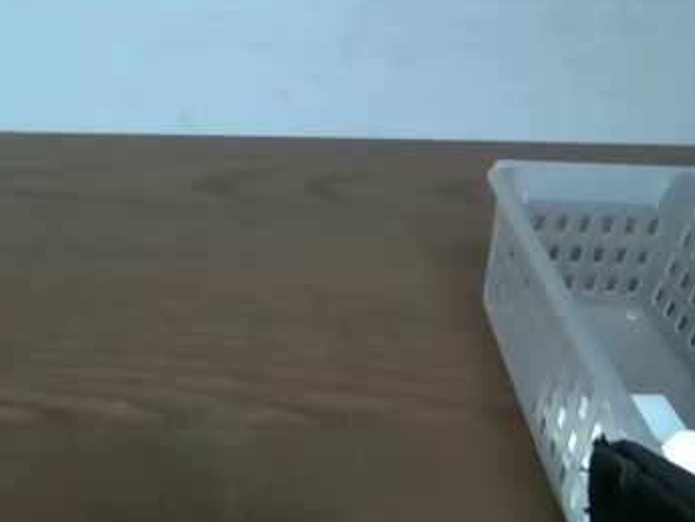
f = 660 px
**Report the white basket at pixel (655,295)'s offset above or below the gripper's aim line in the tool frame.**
down by 13.1 centimeters

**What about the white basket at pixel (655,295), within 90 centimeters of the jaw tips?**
yep

